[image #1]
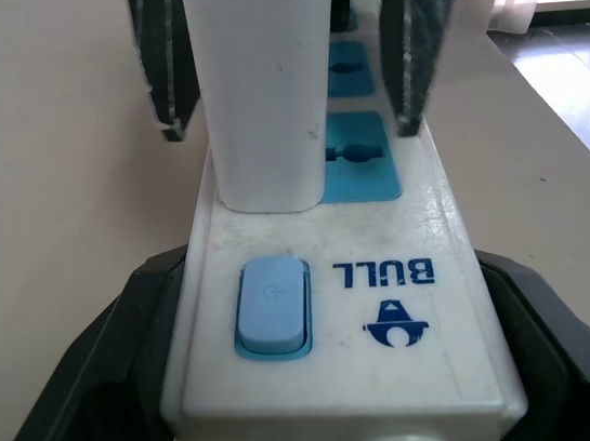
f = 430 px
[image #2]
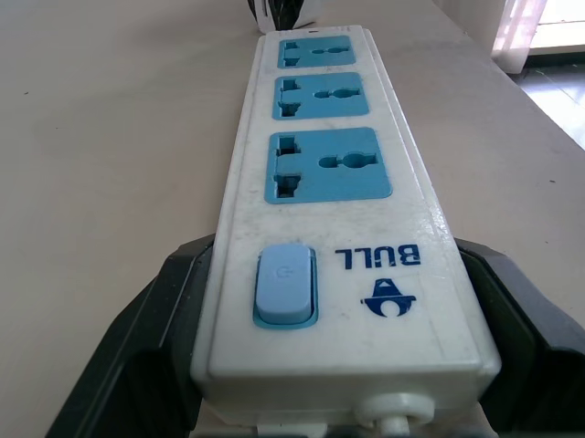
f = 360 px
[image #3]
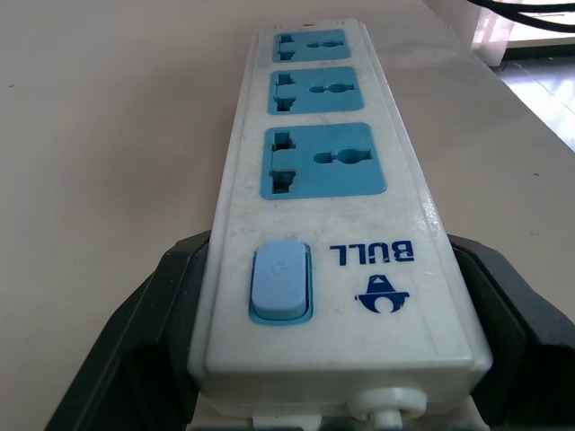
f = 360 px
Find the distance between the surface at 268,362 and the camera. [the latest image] 62 mm.
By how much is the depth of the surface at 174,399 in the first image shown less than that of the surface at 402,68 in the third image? 147 mm.
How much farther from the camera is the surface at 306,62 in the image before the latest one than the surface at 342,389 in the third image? 91 mm.
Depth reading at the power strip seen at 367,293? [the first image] 77 mm.
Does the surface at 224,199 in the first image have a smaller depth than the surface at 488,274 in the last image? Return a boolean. False
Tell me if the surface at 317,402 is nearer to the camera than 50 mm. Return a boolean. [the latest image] False
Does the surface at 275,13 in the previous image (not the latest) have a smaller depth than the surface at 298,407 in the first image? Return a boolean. False
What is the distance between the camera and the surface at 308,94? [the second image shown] 134 mm.
